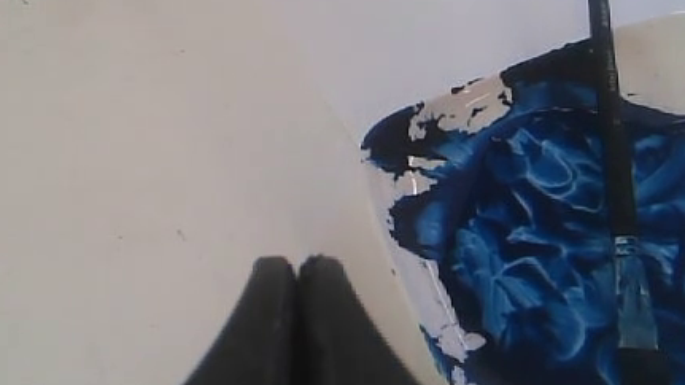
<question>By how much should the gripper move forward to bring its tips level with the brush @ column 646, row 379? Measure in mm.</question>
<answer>Around 176 mm to go.</answer>
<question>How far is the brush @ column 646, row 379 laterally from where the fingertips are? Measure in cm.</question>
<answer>Approximately 15.3 cm to the right.</answer>
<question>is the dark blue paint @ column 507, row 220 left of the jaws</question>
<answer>No.</answer>
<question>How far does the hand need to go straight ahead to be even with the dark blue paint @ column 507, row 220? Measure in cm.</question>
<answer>Roughly 24.0 cm ahead of the tips.</answer>
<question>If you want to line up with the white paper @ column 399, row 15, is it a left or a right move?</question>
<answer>Right for the white paper @ column 399, row 15.</answer>
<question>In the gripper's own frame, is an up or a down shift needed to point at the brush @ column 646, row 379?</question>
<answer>To aim directly at the brush @ column 646, row 379, the end effector must shift, in its own frame, down.</answer>
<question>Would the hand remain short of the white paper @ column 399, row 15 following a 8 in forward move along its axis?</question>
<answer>Yes.</answer>
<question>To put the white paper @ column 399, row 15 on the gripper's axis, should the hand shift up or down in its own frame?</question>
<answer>In the gripper frame, pointing straight at the white paper @ column 399, row 15 requires the gripper to move down.</answer>
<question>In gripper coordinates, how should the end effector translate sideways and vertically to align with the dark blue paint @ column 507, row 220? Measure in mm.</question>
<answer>You'd move 107 mm to the right and 115 mm down.</answer>
